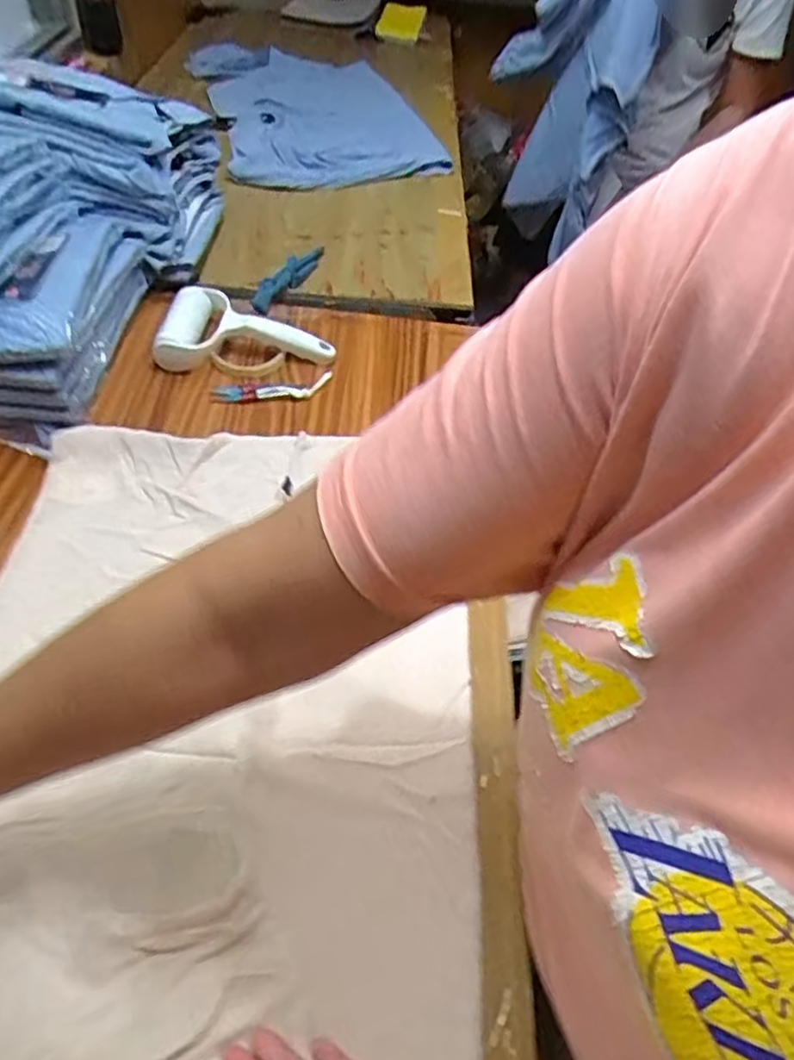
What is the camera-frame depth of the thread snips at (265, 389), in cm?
76.0
